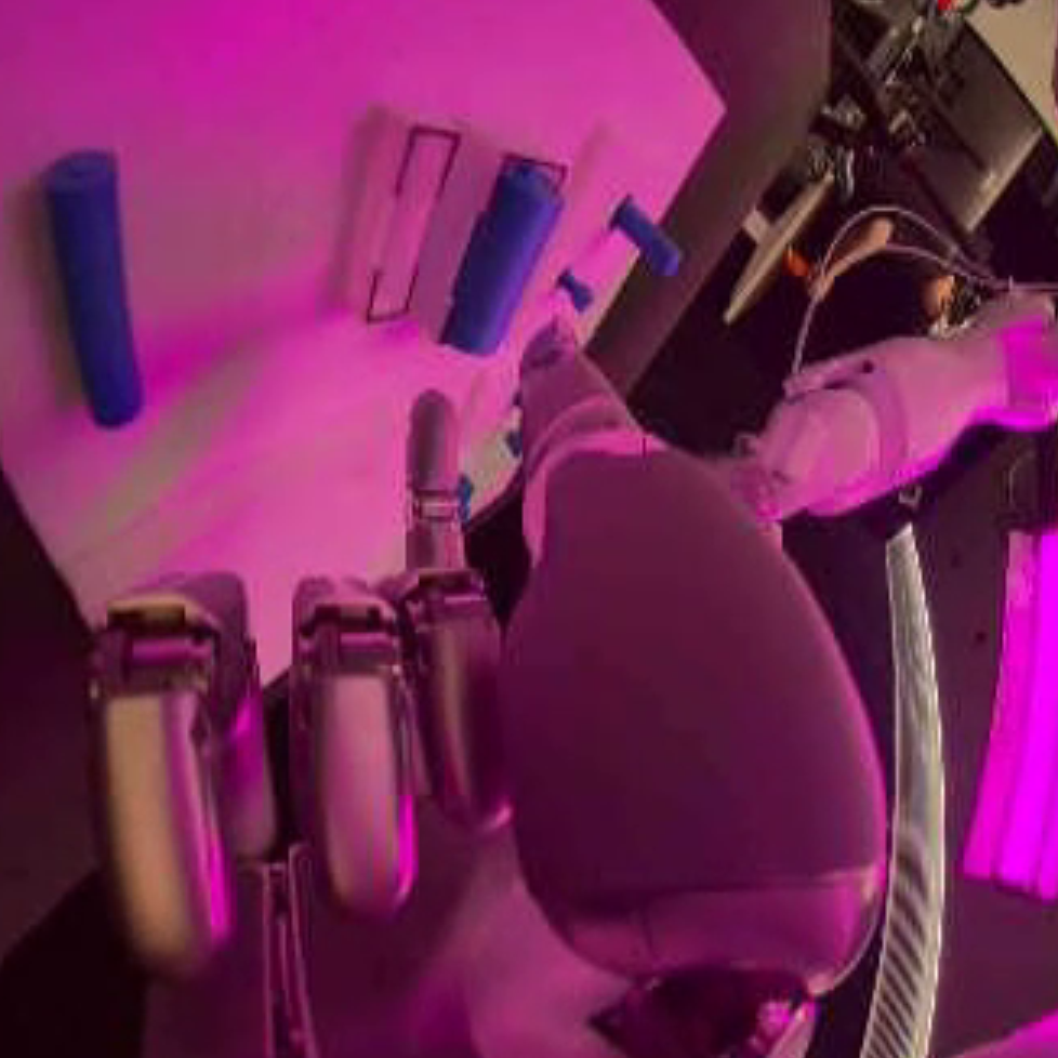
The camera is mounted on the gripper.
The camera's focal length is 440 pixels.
More than 1 cm wide: is that true of the block? Answer: yep
